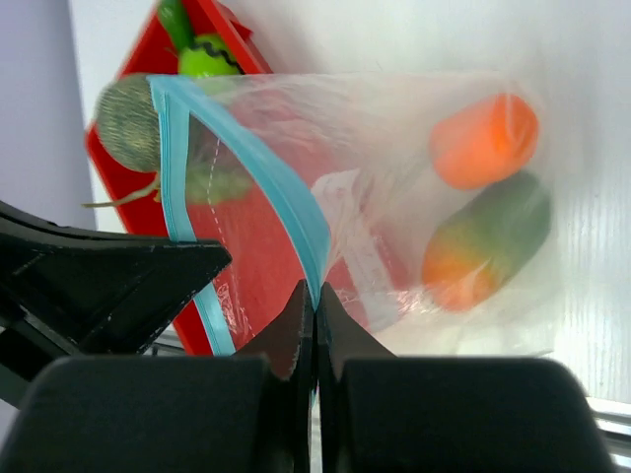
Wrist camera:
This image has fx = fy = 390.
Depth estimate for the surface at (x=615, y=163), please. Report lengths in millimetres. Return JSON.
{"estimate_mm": 296}

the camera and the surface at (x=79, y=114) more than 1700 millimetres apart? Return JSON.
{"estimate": false}

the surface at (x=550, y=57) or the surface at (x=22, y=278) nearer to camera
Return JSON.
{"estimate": "surface at (x=22, y=278)"}

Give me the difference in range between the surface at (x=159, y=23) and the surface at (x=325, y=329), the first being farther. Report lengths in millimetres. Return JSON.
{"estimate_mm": 348}

